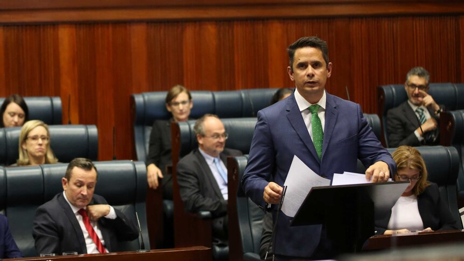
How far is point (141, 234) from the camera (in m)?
9.231
